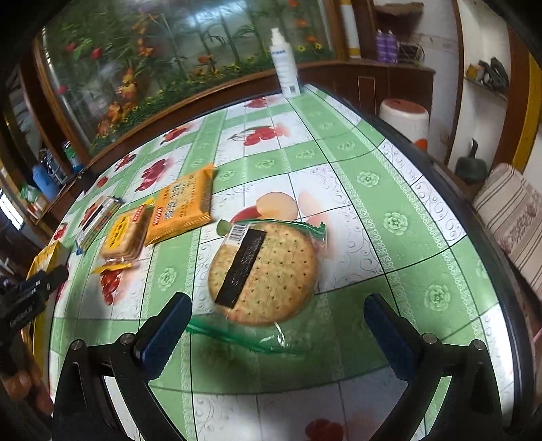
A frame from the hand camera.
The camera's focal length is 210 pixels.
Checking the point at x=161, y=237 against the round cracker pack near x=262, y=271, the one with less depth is the round cracker pack near x=262, y=271.
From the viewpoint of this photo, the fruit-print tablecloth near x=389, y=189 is seven inches away.
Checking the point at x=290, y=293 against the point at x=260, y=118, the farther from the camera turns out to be the point at x=260, y=118.
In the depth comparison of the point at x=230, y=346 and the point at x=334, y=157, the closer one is the point at x=230, y=346.
